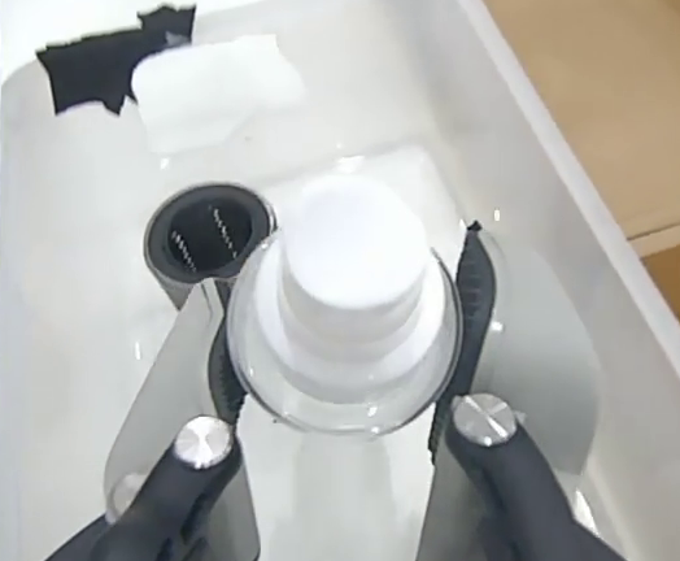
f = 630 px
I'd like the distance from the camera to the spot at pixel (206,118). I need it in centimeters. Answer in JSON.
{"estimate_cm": 29.4}
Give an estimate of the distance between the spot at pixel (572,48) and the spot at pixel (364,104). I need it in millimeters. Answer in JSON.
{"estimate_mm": 144}
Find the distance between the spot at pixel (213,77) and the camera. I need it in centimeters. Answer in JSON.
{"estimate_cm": 27.6}
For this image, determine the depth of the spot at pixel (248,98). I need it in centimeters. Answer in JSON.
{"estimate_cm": 29.1}
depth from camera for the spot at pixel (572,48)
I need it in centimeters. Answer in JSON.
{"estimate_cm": 36.2}
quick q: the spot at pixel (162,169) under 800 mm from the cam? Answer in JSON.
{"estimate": true}
